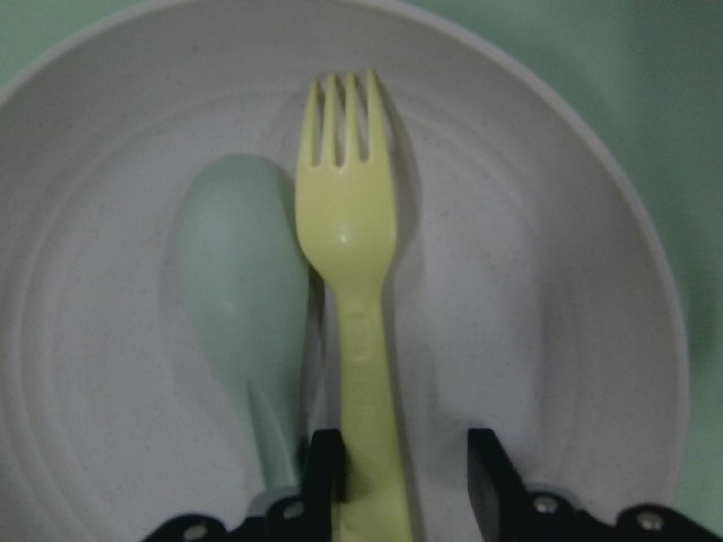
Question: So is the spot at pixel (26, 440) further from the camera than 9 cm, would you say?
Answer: yes

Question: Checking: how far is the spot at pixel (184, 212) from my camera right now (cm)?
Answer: It's roughly 14.2 cm from the lens.

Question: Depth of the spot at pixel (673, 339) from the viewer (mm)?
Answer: The depth is 126 mm.

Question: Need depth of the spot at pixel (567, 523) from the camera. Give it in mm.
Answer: Roughly 106 mm from the viewpoint.

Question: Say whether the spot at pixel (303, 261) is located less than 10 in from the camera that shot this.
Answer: yes

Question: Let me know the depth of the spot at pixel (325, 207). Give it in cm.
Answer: About 13.5 cm from the camera.

